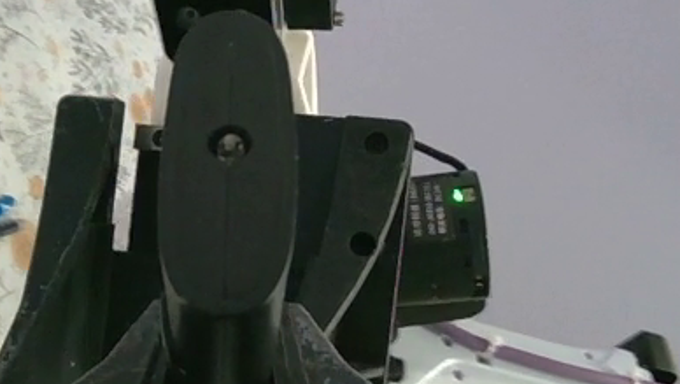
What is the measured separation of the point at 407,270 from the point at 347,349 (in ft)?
0.279

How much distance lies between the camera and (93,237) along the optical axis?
223 millimetres

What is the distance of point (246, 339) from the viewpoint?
0.269 ft

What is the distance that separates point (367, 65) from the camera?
35.29 inches

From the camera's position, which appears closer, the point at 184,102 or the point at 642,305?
the point at 184,102

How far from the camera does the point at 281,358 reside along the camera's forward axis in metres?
0.106

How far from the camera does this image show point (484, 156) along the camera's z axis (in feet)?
2.890

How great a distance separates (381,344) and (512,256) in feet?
2.212

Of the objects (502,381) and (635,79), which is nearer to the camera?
(502,381)

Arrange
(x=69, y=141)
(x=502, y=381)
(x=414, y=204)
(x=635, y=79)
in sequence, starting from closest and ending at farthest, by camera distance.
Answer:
(x=69, y=141)
(x=414, y=204)
(x=502, y=381)
(x=635, y=79)

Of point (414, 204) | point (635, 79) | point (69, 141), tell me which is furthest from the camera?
point (635, 79)

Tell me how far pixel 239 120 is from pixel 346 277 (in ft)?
0.426

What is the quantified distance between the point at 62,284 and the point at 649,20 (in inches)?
30.61

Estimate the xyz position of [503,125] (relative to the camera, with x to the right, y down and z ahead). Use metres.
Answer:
(0.179, -0.074, 0.875)

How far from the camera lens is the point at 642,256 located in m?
0.862

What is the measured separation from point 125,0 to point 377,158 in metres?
0.685

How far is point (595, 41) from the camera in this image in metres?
0.851

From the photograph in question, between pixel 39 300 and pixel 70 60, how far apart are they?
536 millimetres

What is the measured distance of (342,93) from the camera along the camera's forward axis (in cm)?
90.4

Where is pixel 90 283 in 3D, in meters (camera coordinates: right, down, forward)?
(-0.076, 0.028, 0.221)

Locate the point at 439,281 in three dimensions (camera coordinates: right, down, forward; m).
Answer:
(0.039, 0.037, 0.314)

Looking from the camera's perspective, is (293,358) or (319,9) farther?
(319,9)

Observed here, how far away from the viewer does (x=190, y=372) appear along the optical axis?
0.090 meters
